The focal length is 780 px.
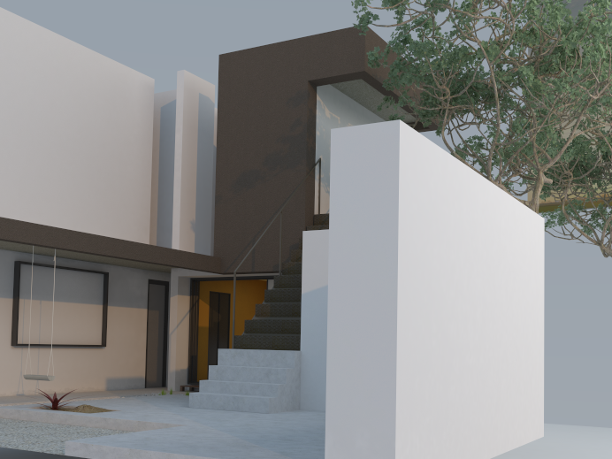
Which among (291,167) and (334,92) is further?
(334,92)

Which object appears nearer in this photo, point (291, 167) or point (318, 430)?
point (318, 430)

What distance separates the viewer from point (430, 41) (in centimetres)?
1108

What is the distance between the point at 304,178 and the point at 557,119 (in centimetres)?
379

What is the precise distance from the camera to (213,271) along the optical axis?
12.9 m

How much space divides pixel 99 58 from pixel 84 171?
2.03 m

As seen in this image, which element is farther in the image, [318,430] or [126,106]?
[126,106]

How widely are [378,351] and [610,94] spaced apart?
22.3 feet

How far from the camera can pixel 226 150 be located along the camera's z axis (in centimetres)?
1331

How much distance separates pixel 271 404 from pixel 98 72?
7325mm

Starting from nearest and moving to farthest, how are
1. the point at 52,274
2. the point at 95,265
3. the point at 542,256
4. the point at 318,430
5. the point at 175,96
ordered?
the point at 318,430 → the point at 542,256 → the point at 52,274 → the point at 95,265 → the point at 175,96

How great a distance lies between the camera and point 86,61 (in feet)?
43.7

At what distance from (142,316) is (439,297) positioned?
952 centimetres

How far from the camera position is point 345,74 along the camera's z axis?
12430 mm

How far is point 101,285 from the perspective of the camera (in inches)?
521

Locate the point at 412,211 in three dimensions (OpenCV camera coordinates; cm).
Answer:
(69, -11, 517)

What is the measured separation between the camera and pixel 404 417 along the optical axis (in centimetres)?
489

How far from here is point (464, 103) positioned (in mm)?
11033

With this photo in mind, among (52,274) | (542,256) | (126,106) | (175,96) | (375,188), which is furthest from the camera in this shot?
(175,96)

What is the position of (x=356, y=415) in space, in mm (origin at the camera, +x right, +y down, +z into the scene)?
(324, 1177, 4893)

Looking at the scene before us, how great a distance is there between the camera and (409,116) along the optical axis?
1517 cm

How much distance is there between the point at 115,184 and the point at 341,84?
14.1ft

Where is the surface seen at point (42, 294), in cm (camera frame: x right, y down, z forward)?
(-414, 101, 1208)
